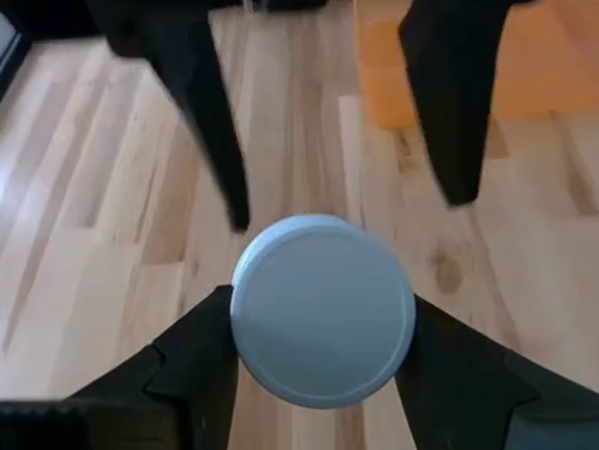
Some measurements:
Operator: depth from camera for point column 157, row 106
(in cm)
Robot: The depth is 48.5 cm.
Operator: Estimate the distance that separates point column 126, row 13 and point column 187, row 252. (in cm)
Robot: Around 25.8 cm, point to point.
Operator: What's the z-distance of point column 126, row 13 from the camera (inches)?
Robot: I'd estimate 5.0 in.
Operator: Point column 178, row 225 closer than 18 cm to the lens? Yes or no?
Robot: No.
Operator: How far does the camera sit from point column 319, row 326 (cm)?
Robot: Approximately 8.9 cm.
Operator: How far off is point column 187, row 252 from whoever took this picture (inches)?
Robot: Its depth is about 14.5 in.
